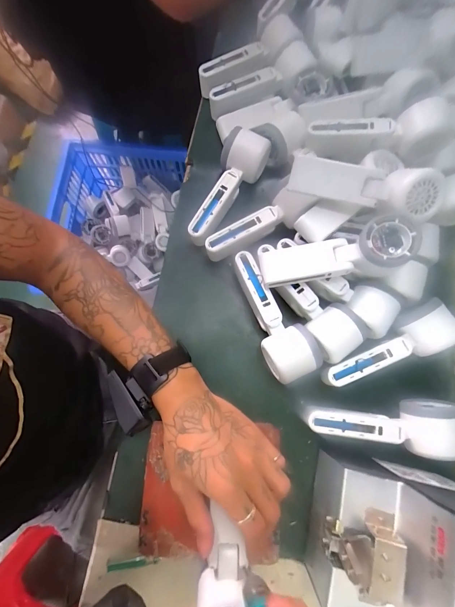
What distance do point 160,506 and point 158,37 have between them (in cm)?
63.0

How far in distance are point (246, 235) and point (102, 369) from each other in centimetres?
32.3

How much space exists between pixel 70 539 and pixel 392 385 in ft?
1.732

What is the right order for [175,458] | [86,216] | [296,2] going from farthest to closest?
1. [86,216]
2. [296,2]
3. [175,458]

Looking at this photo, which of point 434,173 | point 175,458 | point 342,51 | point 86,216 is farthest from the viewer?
point 86,216

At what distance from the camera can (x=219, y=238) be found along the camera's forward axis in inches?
14.26

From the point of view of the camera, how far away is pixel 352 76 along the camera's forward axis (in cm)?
39.0

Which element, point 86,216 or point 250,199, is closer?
point 250,199

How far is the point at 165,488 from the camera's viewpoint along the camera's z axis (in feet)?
0.976

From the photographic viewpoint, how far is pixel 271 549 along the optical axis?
0.936ft

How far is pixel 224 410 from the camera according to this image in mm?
295

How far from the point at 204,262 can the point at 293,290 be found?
0.124 meters

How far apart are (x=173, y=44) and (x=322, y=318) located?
1.594ft

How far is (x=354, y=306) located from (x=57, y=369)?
404 millimetres

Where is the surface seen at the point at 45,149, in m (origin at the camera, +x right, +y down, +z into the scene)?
(-0.731, -0.617, 1.126)

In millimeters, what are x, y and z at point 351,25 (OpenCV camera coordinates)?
(185, -414, 435)

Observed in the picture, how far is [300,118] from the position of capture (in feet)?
1.305

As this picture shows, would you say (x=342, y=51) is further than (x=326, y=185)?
Yes

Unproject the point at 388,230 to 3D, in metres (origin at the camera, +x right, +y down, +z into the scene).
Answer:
(0.172, -0.077, 0.309)

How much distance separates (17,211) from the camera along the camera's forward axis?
281 millimetres

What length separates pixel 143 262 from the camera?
84.4cm

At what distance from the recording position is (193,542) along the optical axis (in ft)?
0.934

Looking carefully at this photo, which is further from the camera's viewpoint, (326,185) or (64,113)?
(64,113)
